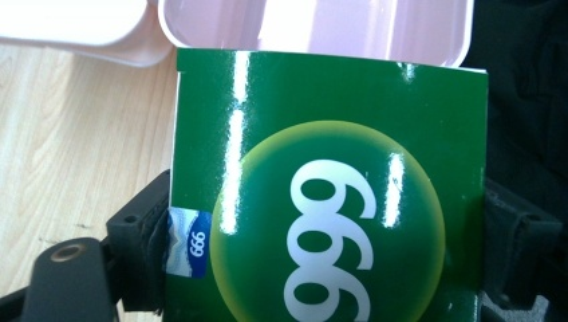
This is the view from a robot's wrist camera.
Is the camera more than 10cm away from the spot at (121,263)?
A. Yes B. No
B
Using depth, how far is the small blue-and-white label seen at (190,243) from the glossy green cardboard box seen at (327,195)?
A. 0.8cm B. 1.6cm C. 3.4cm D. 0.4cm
C
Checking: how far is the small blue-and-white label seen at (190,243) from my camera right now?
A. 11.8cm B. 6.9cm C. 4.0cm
B
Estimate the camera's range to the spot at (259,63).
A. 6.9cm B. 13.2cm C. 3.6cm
A
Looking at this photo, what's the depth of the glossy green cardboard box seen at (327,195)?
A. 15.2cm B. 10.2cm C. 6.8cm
C
